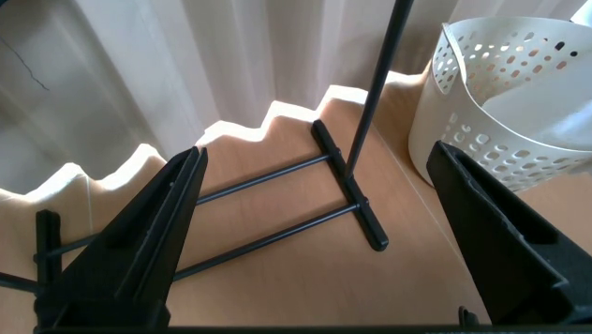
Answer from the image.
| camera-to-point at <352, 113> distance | 97.7 cm. |
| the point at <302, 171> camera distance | 86.2 cm. |
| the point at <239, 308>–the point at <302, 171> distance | 38.0 cm. |
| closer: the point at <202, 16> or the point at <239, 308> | The point at <202, 16>. |
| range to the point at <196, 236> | 76.2 cm. |
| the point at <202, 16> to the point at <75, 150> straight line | 42.4 cm. |
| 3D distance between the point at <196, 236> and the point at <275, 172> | 26.3 cm. |
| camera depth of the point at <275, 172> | 84.2 cm. |
